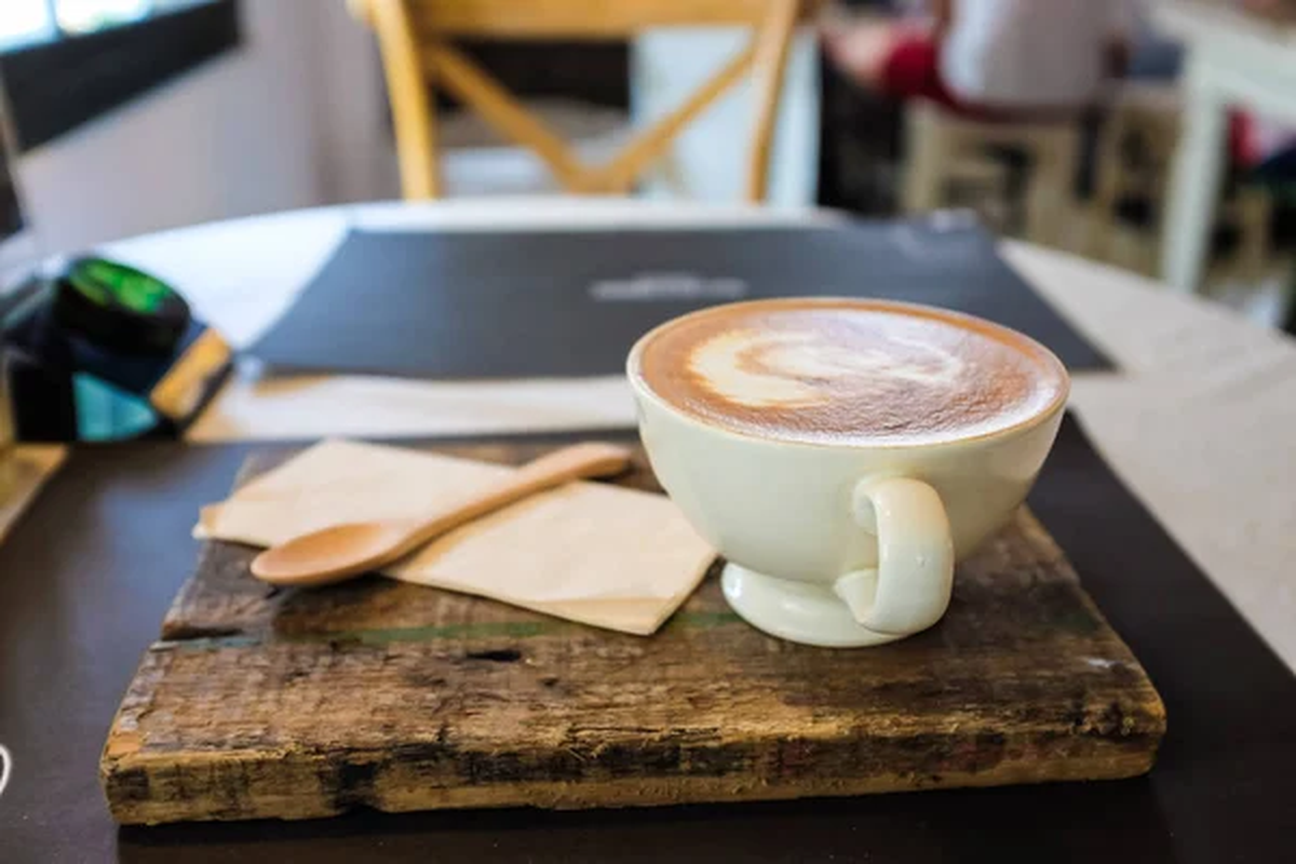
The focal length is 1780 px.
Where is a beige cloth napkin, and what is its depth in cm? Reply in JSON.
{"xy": [493, 549], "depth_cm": 49.9}
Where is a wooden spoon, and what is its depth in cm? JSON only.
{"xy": [413, 534], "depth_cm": 49.4}
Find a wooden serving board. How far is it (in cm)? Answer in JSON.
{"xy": [612, 696], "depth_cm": 43.8}
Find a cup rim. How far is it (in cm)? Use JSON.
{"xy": [860, 305], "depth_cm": 51.4}
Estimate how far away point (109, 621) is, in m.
0.499
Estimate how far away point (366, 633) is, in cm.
46.2
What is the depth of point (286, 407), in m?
0.652
